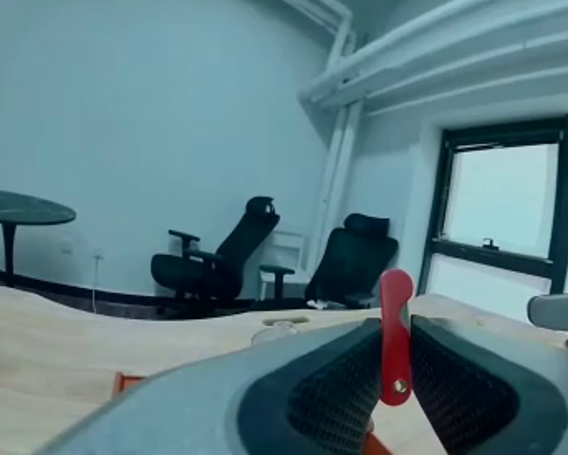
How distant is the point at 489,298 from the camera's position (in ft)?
3.79

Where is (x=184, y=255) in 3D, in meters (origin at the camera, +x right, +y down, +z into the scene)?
(-0.733, 0.209, 1.960)

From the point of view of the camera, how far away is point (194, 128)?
75.64 inches

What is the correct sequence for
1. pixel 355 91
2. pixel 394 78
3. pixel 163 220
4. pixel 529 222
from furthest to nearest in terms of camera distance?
pixel 163 220 > pixel 355 91 > pixel 394 78 > pixel 529 222

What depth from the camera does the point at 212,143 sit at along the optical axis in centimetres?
198.4

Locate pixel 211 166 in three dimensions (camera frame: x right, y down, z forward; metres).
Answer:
(-0.576, -0.456, 2.013)

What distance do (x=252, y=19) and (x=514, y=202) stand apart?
2.54 meters

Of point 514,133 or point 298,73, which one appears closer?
point 514,133

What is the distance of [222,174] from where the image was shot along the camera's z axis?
205.0cm

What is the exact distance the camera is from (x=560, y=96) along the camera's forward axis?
597mm

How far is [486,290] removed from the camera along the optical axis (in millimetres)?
1179

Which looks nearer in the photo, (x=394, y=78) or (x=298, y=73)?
(x=394, y=78)

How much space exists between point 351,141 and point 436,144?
0.69 m

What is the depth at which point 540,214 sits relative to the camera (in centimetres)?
89.1

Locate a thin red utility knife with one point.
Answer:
[391, 335]

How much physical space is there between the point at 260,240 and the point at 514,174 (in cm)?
173.8

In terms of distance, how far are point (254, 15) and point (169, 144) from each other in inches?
51.81

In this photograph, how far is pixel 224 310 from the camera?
7.003 feet
